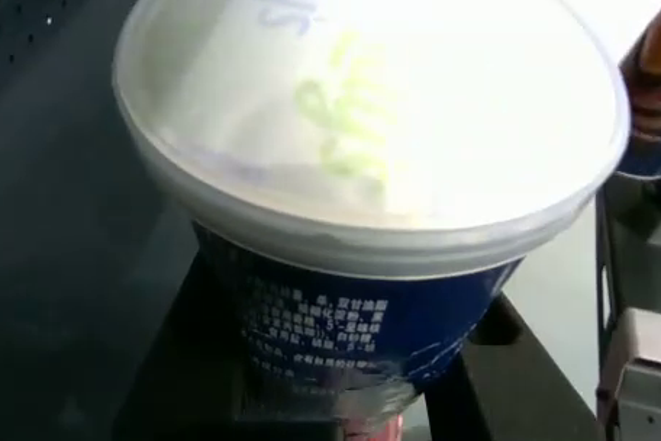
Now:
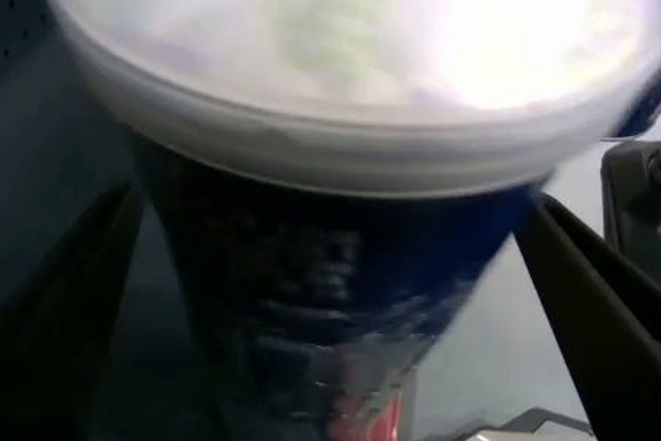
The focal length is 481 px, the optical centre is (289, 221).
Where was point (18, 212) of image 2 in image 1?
[28, 226]
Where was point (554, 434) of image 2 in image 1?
hidden
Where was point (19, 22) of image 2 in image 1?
[24, 27]
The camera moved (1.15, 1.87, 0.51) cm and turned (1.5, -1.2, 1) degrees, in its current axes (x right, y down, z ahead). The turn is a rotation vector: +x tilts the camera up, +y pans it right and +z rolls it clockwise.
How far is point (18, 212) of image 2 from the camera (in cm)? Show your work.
Match in image 1: (28, 226)
Lens distortion: small
Corrected for the turn = (28, 226) rotated by (-1.5, 1.2, -1) degrees = (41, 243)
Parallax in y = 243 - 212 = 31 px
Pixels from centre = 243 - 221 = 22 px
Depth = (focal length · move down - pixels from centre · move ahead) / parallax = (481 · 1.87 - 22 · 0.51) / 31 = (899.47 - 11.22) / 31 = 888.25 / 31 = 28.7 cm
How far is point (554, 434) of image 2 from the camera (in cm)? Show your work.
Match in image 1: hidden, so can't triangulate
Estimated depth ≈ 93.8 cm
